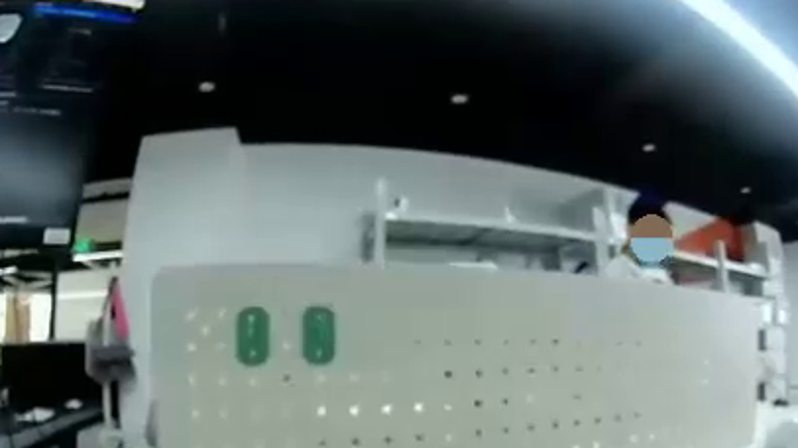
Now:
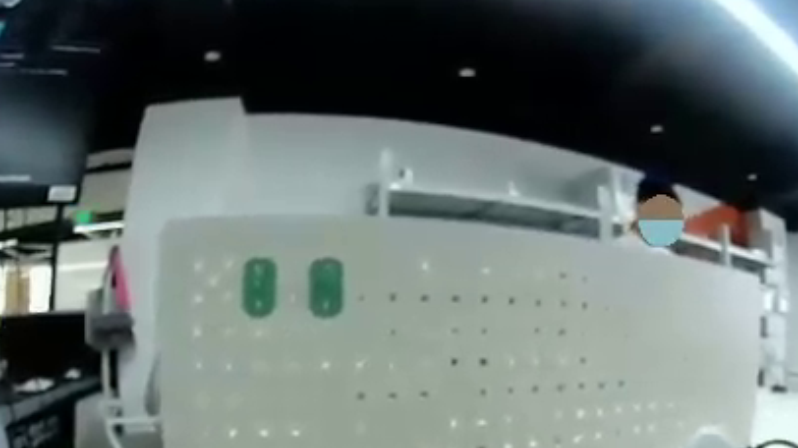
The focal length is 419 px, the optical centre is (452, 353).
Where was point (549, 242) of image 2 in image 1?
[541, 280]
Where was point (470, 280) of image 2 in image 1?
[463, 322]
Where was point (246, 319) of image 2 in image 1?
[240, 368]
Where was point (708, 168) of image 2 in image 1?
[701, 183]
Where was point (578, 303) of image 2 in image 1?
[572, 340]
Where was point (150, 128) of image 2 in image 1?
[146, 160]
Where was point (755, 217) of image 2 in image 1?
[750, 230]
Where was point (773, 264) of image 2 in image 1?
[770, 276]
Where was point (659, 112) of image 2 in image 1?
[651, 131]
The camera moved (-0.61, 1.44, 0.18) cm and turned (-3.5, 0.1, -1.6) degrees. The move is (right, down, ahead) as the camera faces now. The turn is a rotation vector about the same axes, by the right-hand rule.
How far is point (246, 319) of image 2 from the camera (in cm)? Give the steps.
In image 1: (240, 368)
Lens distortion: too large to triangulate
Depth by eye ≈ 28.7 cm
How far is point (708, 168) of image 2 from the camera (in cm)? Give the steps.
In image 1: (701, 183)
Lens distortion: too large to triangulate
Depth by eye ≈ 316.8 cm
